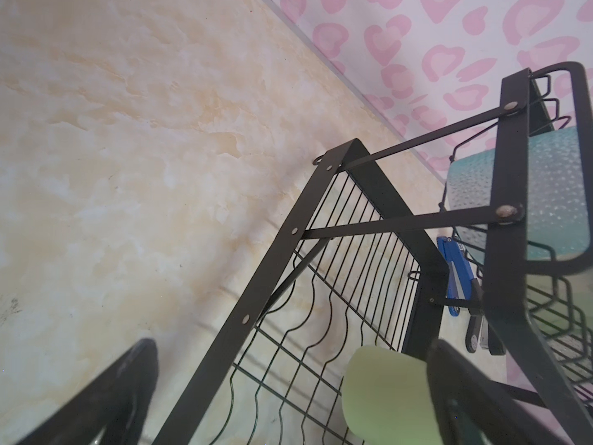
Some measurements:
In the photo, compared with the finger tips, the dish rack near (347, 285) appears higher.
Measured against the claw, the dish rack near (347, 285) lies right.
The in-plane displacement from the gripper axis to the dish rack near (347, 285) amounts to 3.5 inches to the right and 8.0 inches down.
